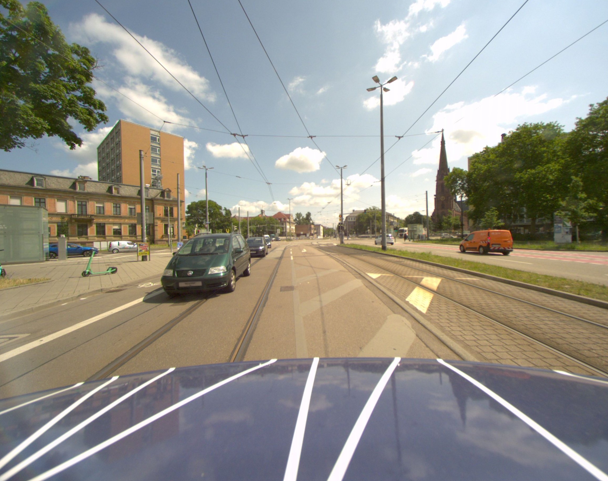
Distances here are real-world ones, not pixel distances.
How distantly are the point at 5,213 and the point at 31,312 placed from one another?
733 inches

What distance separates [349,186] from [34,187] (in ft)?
185

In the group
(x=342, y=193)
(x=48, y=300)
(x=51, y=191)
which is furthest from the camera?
(x=51, y=191)

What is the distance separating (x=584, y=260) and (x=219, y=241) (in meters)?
20.7

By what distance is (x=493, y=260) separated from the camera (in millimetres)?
14081

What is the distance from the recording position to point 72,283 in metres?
9.84

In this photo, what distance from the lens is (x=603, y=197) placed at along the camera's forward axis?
33079mm

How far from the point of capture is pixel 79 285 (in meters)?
9.57

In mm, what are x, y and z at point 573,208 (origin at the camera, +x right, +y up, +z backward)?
(24792, 2969, -20564)

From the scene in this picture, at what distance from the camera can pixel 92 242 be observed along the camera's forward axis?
50.0 meters

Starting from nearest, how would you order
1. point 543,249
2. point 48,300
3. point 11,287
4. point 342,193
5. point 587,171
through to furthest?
1. point 48,300
2. point 11,287
3. point 543,249
4. point 587,171
5. point 342,193

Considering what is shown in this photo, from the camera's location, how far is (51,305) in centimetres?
660

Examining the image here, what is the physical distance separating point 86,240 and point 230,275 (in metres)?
58.1

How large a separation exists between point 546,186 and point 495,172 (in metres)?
8.04

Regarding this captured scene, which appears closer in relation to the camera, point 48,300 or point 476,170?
point 48,300

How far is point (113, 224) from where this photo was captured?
172ft

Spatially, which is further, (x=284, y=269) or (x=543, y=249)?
(x=543, y=249)

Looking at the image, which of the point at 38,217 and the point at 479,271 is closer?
the point at 479,271

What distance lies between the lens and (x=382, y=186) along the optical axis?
19.8 metres

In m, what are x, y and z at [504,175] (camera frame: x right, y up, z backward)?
(32.75, 10.56, -36.99)

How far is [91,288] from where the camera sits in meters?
8.97

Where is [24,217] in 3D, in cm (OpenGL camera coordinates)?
(-1980, 163, -1832)

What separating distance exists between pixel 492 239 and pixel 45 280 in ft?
80.5
